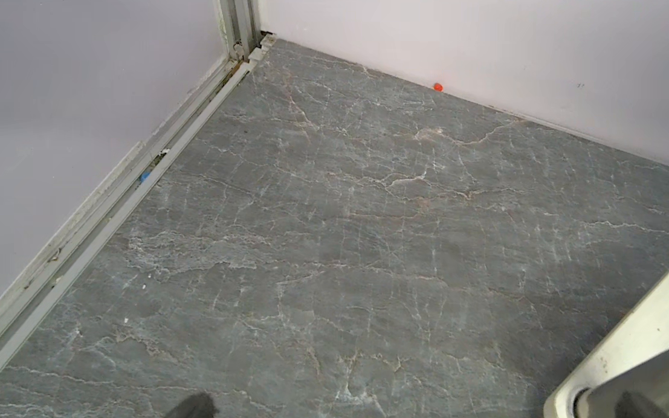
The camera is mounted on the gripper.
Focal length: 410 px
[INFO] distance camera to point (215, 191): 37 centimeters
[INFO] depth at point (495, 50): 41 centimeters
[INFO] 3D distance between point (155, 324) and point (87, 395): 5 centimeters
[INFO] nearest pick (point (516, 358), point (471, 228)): point (516, 358)
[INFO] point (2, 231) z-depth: 34 centimeters
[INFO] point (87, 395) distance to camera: 29 centimeters
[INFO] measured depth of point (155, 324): 31 centimeters
